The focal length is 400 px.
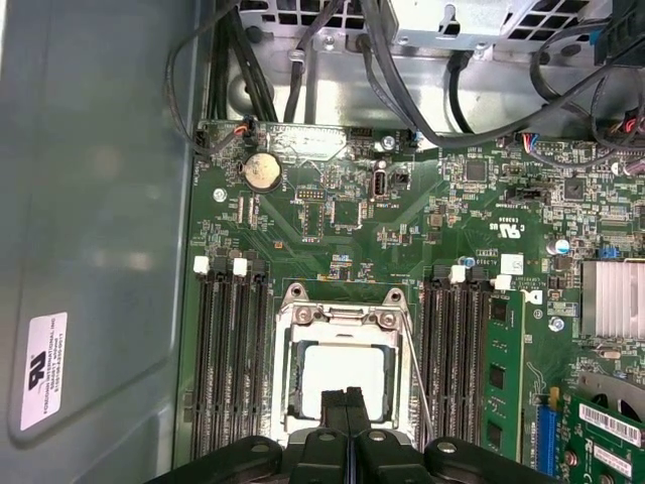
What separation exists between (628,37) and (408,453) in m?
0.195

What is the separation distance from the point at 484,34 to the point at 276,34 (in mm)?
143

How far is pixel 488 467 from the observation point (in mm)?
99

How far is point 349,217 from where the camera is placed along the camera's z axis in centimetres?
22.7

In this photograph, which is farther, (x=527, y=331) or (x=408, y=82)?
(x=408, y=82)

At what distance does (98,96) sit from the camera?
13.3 cm

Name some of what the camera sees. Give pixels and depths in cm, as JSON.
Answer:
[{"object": "lowered cpu cover", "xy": [337, 319], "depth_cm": 21.8}]

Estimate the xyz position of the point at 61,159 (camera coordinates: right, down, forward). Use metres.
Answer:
(-0.076, -0.025, 0.116)

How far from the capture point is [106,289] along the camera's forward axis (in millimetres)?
145

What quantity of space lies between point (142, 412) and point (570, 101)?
0.277 meters

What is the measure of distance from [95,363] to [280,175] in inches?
5.19

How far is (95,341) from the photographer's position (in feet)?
0.457

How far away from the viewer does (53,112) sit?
0.364ft

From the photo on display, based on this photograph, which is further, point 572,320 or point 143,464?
point 572,320

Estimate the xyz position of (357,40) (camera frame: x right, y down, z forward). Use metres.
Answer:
(0.023, -0.126, 0.245)

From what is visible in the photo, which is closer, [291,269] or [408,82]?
[291,269]

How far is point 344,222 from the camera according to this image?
0.745 feet

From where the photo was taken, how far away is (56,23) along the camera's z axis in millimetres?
110
